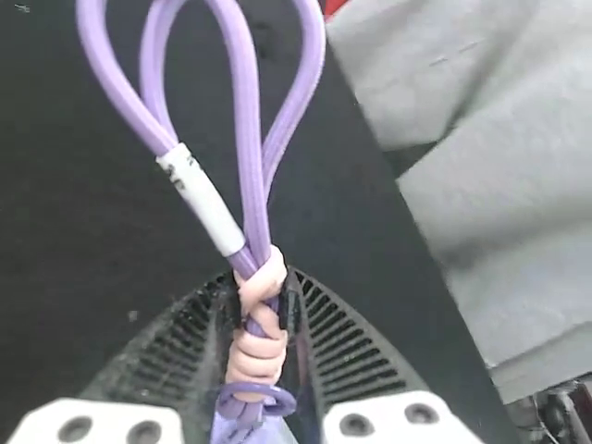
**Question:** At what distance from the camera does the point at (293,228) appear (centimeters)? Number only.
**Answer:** 38.2

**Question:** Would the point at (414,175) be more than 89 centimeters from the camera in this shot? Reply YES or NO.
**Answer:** NO

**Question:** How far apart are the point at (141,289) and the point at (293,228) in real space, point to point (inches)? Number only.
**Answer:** 5.6

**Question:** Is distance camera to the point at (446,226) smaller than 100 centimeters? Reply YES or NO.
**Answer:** YES

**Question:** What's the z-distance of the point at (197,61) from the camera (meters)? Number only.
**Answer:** 0.423

